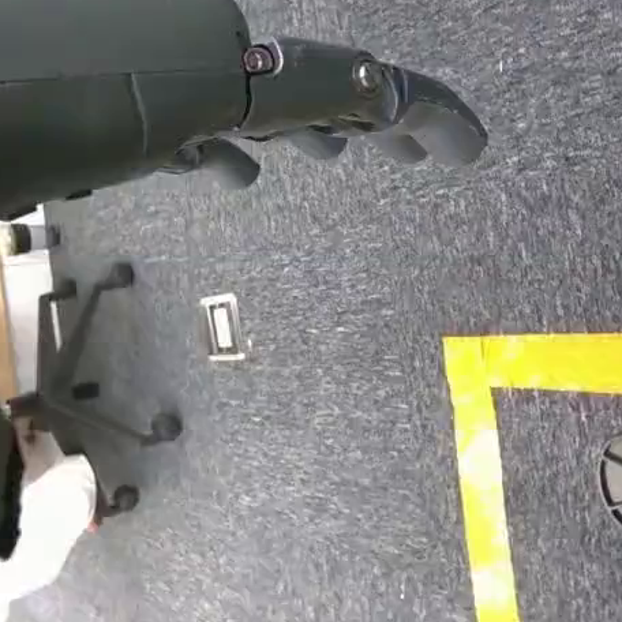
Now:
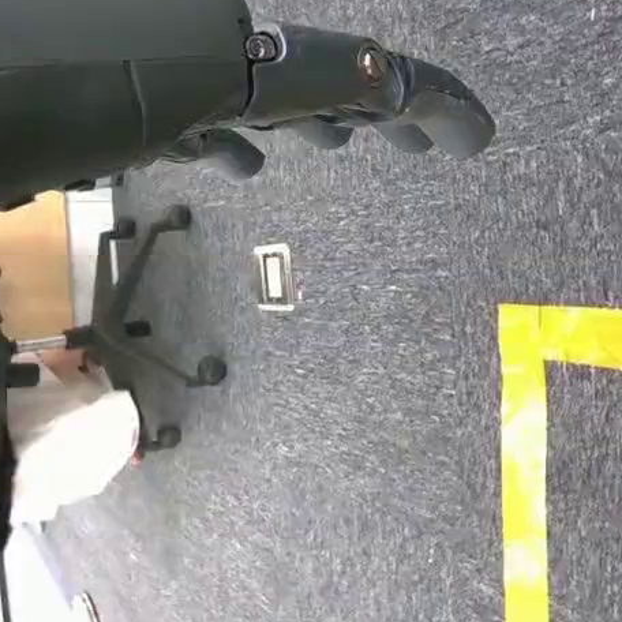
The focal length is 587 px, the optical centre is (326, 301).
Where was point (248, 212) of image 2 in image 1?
[192, 264]
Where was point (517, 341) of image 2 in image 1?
[464, 372]
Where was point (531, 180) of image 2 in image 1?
[461, 219]
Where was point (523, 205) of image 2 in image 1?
[456, 242]
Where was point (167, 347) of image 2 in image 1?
[117, 407]
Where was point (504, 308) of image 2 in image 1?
[448, 341]
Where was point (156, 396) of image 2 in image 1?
[110, 459]
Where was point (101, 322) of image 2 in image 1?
[47, 387]
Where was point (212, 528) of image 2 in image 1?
[178, 590]
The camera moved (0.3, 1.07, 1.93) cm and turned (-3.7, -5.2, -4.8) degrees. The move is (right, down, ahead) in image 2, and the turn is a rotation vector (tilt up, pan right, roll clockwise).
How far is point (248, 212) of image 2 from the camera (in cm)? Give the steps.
In image 1: (192, 264)
Lens distortion: small
Corrected for the turn = (192, 264) rotated by (3.7, 5.2, 4.8) degrees = (251, 218)
Shift in y = 218 - 212 = 6 px, too small to triangulate
Depth by eye ≈ 104.8 cm
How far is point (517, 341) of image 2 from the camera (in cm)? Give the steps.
In image 1: (464, 372)
Lens distortion: small
Corrected for the turn = (464, 372) rotated by (3.7, 5.2, 4.8) degrees = (515, 349)
Shift in y = 349 - 341 = 8 px, too small to triangulate
Depth by eye ≈ 69.7 cm
